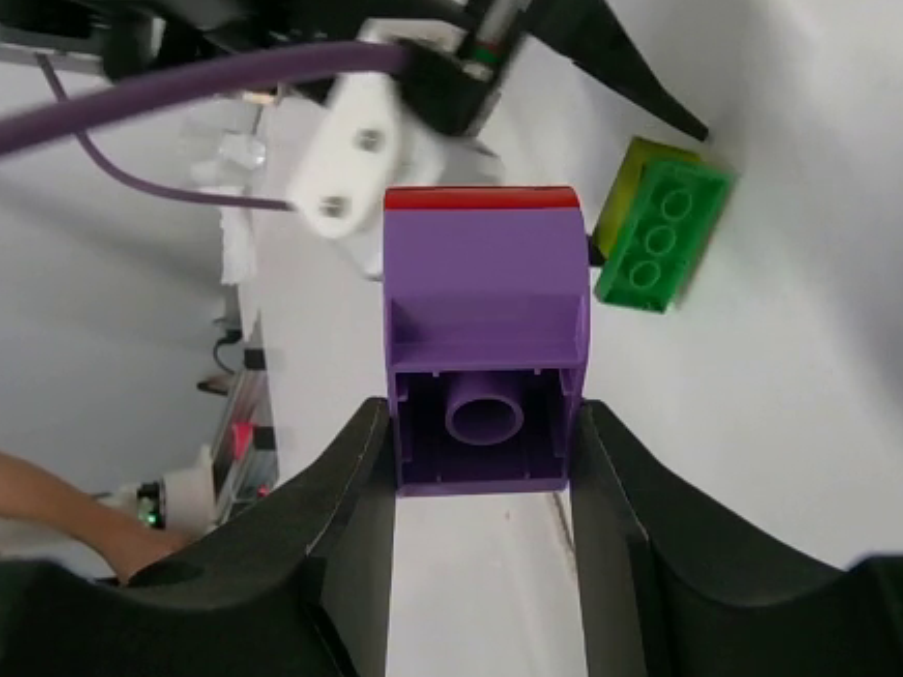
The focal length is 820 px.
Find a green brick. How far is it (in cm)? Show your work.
Pixel: (680, 201)
Edges: (633, 308), (695, 163)
Apparent size = √((695 − 633)² + (308 − 163)²) = 158 px
Actual size ≈ 6.7 cm
Depth = focal length × actual size ÷ apparent size = 820 × 6.7 ÷ 158 = 34.8 cm
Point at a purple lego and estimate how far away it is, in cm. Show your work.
Pixel: (487, 268)
Edges: (386, 341), (587, 341)
Apparent size = 587 − 386 = 201 px
Actual size ≈ 3.1 cm
Depth = focal length × actual size ÷ apparent size = 820 × 3.1 ÷ 201 = 12.6 cm
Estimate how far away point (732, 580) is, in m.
0.070
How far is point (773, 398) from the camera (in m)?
0.299
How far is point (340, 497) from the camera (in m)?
0.098
